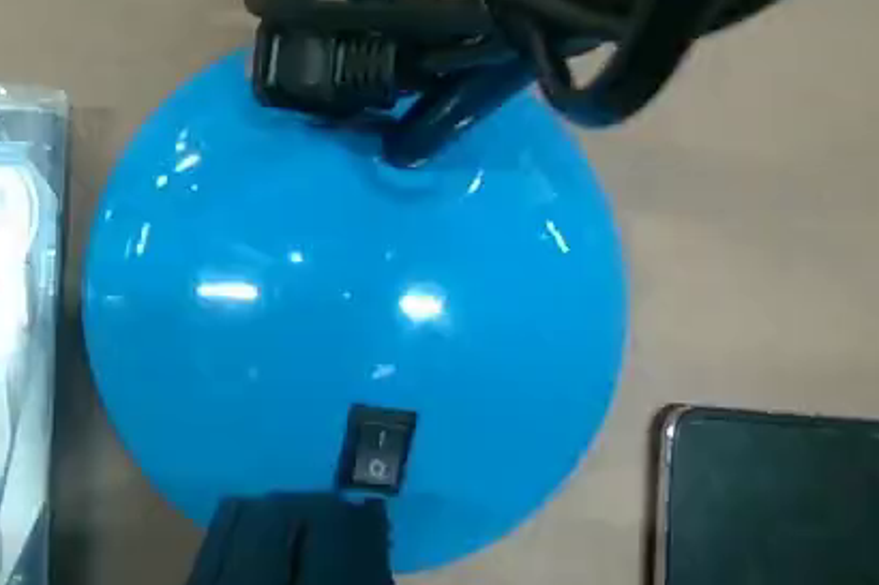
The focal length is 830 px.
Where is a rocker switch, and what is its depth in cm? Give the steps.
Pixel: (380, 446)
Opposite edges: (344, 445), (407, 456)
Size in pixels = sqrt((407 - 344)**2 + (456 - 445)**2) = 64 px
Real size ~ 1.4 cm
Distance = focal length * real size / size in pixels = 830 * 1.4 / 64 = 18.2 cm
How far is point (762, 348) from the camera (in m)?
0.237
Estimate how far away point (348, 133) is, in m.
0.197
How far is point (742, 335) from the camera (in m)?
0.236
